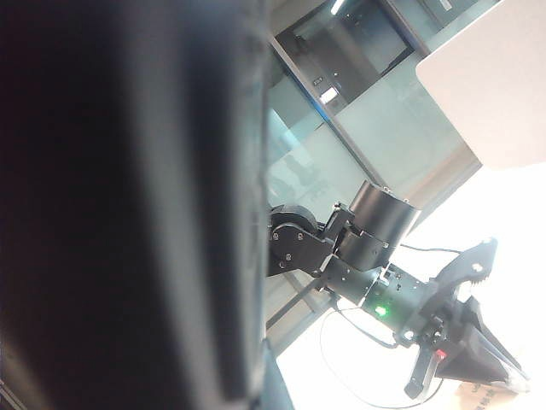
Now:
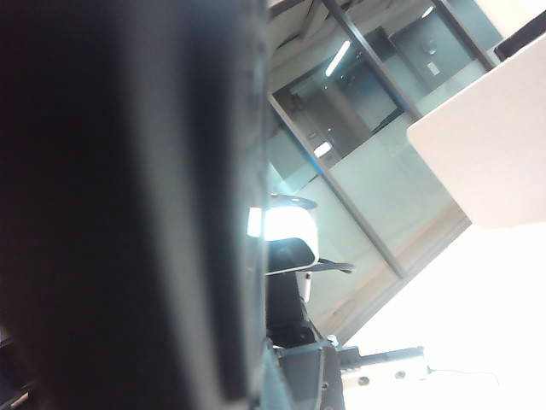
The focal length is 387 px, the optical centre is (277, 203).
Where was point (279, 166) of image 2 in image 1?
[284, 115]
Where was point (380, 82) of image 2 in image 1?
[388, 20]
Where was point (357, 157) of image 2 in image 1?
[364, 102]
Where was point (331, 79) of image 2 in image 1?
[337, 17]
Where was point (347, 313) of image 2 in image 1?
hidden
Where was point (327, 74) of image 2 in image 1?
[332, 13]
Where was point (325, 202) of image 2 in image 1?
[331, 150]
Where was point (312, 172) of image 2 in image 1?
[318, 120]
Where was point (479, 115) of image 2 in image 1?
[492, 48]
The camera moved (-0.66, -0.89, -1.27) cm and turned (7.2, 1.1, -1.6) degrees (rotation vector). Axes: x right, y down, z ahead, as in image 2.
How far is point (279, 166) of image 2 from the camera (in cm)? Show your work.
Match in image 1: (284, 115)
Lens distortion: small
With the camera's turn undone = (284, 115) rotated by (-7.2, -1.1, 1.6) degrees = (278, 165)
Disparity in x = 278 - 279 = -1 px, too small to triangulate
Depth ~ 323.6 cm
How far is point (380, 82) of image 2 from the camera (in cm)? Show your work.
Match in image 1: (388, 20)
Lens distortion: small
With the camera's turn undone = (388, 20) rotated by (-7.2, -1.1, 1.6) degrees = (379, 80)
Disparity in y = 80 - 82 = -2 px, too small to triangulate
Depth ~ 349.3 cm
